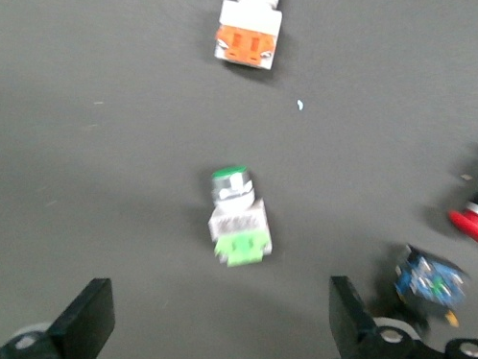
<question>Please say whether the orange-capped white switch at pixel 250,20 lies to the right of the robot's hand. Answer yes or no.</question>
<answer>Yes</answer>
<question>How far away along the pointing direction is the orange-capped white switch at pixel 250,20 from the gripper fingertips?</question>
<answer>Roughly 0.076 meters</answer>
